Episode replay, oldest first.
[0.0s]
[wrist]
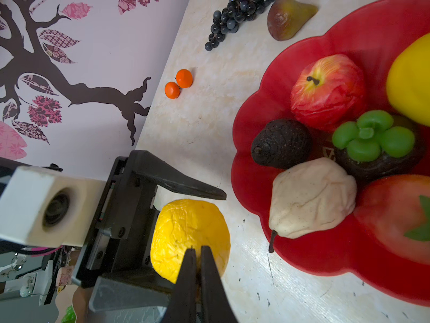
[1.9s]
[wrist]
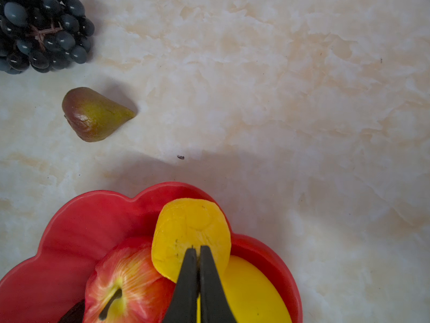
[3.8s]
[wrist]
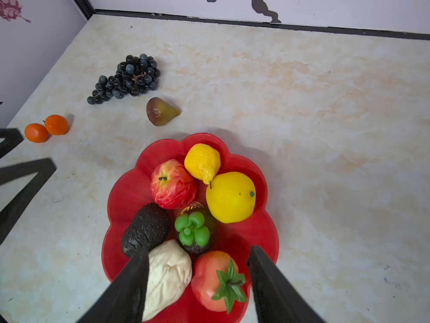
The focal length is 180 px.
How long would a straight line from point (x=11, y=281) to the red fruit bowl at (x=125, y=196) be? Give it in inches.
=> 10.4 in
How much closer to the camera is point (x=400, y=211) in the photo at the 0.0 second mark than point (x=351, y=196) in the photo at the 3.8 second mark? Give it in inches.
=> 6.1 in
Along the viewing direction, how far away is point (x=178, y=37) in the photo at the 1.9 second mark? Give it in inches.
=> 8.8 in
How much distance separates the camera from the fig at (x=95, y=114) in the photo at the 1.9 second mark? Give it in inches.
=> 6.5 in
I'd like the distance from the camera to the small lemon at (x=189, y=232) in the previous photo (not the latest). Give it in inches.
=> 4.4 in
